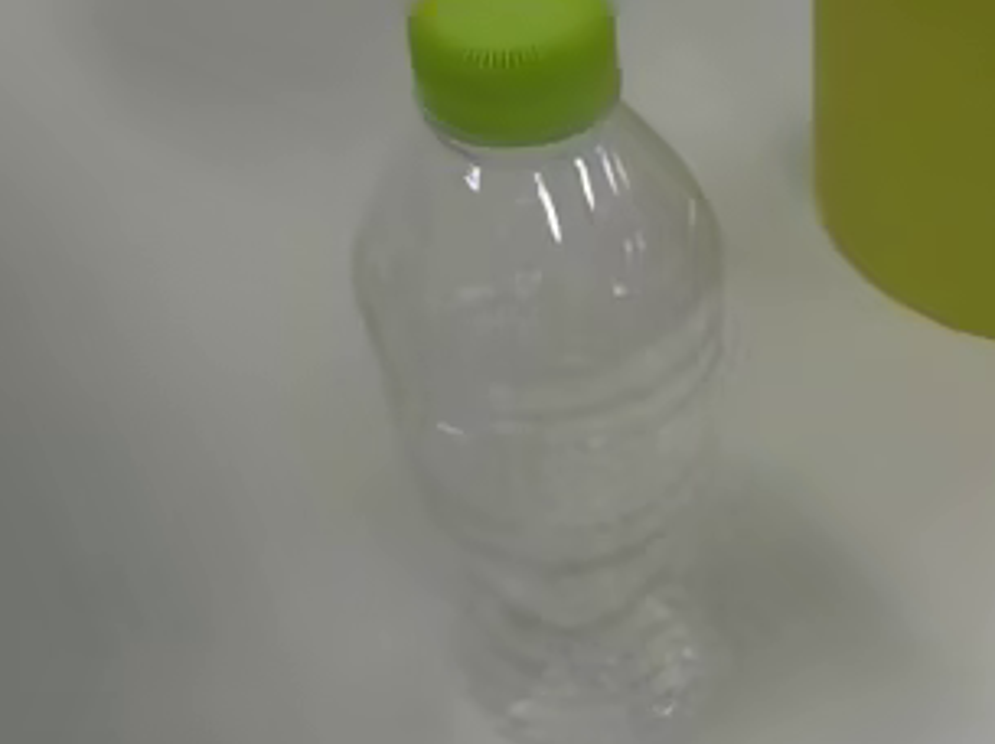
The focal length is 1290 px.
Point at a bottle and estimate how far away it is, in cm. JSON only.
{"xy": [543, 314], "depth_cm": 20.8}
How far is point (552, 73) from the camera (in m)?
0.19
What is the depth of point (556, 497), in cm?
23.7
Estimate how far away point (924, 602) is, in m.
0.37
